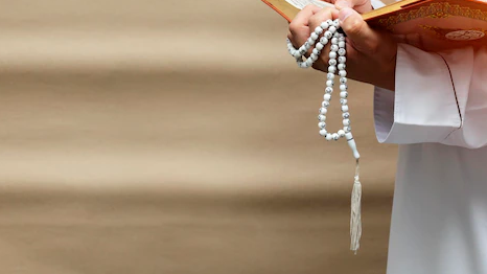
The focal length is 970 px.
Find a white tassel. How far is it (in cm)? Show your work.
Location: (356, 210)
Edge pixels: (355, 253), (357, 159)
Size in the image = √((357 − 355)² + (253 − 159)²) = 94 px
True size ≈ 11.4 cm
Distance = focal length × true size ÷ size in the image = 970 × 11.4 ÷ 94 = 117.6 cm
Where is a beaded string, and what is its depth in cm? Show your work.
Location: (346, 122)
Edge pixels: (321, 24), (356, 250)
Size in the image = √((356 − 321)² + (250 − 24)²) = 229 px
True size ≈ 26.0 cm
Distance = focal length × true size ÷ size in the image = 970 × 26.0 ÷ 229 = 110.1 cm
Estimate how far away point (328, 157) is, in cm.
161.1
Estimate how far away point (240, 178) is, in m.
1.612
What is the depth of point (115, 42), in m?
1.609
